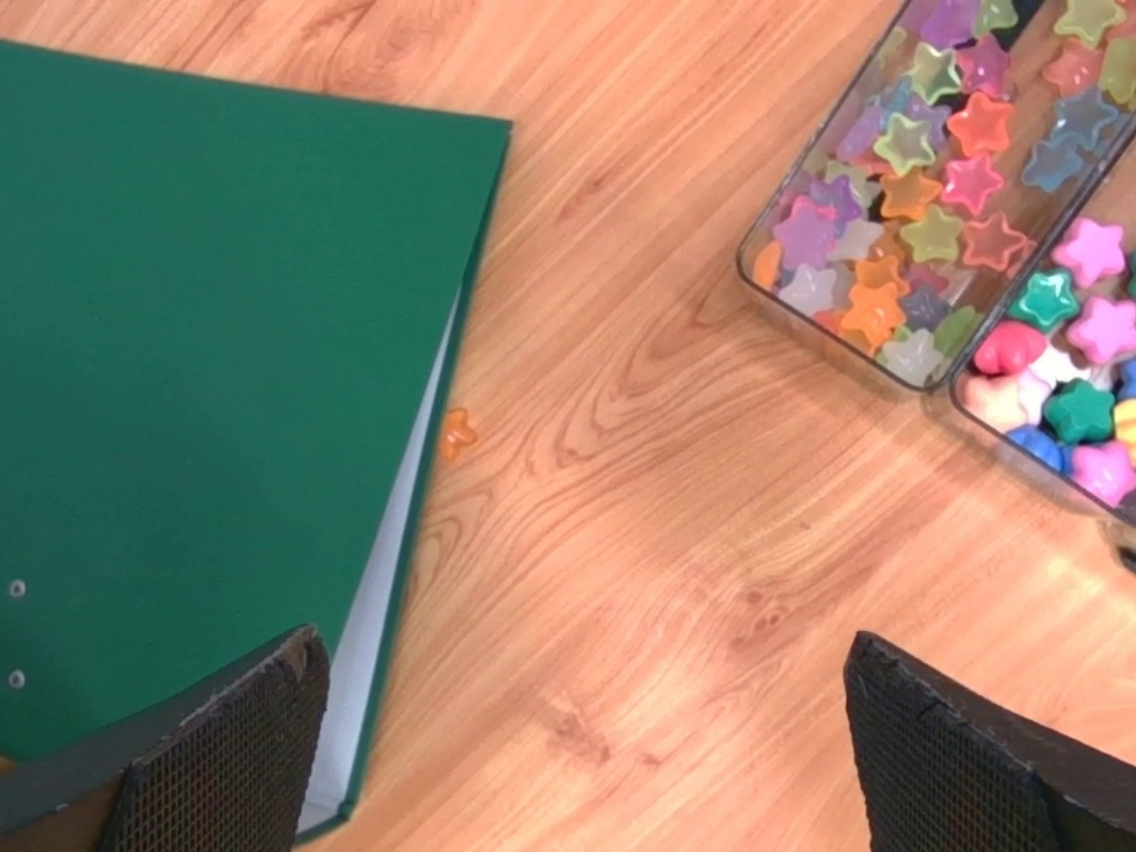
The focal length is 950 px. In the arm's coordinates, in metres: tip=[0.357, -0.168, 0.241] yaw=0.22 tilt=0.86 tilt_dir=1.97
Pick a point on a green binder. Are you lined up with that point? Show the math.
Green binder: at (60, 371)
Where the gripper would land if lowered vertically: (711, 564)
Gap right in the image ~ -0.254 m
Gap up in the image ~ 0.075 m
Image right, in the arm's axes = (cos(yaw), sin(yaw)) = (cos(0.22), sin(0.22)) = (0.976, 0.218)
Image up, in the arm's axes = (-sin(yaw), cos(yaw)) = (-0.218, 0.976)
Move = gap right * image right + gap up * image up = -0.254 * (0.976, 0.218) + 0.075 * (-0.218, 0.976) = (-0.264, 0.018) m
Goal = tip + move = (0.357, -0.168) + (-0.264, 0.018) = (0.093, -0.150) m
Length of the move = sqrt((-0.264)**2 + 0.018**2) = 0.265 m
Lined up (within 0.02 m)? 0.265 >= 0.02, so no
